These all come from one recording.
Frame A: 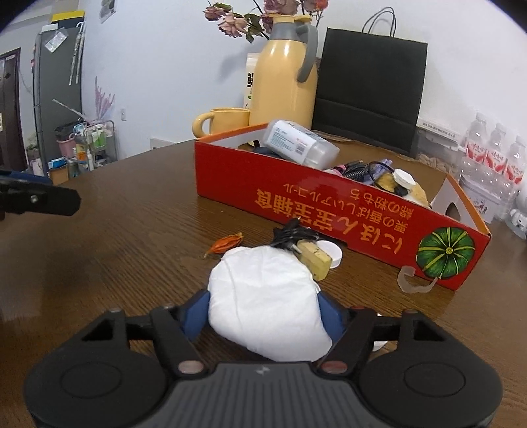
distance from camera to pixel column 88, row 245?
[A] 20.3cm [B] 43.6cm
A
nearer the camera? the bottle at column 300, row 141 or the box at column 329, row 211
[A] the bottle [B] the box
B
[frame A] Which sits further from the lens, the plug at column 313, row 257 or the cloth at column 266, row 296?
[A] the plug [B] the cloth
A
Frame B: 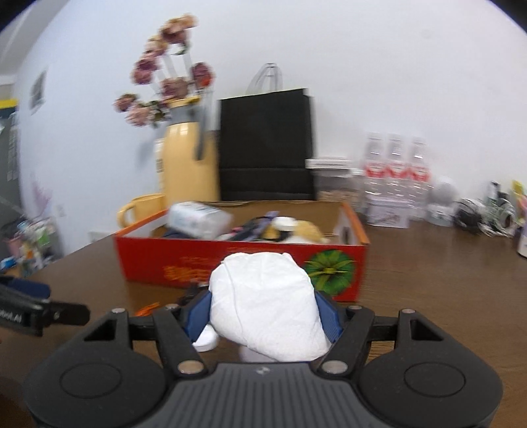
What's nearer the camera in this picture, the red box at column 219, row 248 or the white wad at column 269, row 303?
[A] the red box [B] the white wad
B
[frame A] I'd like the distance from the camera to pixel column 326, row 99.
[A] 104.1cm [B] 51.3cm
B
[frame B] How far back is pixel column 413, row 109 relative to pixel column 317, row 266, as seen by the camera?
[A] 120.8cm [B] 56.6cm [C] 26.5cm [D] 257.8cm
C
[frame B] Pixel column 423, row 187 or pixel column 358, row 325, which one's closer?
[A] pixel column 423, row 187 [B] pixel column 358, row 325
B
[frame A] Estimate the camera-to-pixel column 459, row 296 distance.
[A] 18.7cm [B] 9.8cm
A
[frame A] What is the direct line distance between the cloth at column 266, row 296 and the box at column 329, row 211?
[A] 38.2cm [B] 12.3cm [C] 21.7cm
B
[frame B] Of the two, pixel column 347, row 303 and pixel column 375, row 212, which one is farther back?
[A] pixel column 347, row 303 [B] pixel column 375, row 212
B
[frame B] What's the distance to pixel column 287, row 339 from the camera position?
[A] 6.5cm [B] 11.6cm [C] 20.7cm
B
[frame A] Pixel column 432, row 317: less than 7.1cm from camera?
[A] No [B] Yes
A
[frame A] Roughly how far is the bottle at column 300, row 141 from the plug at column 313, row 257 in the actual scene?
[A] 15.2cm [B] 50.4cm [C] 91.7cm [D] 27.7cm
A
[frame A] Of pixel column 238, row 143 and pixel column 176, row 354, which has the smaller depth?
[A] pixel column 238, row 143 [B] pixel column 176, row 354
B
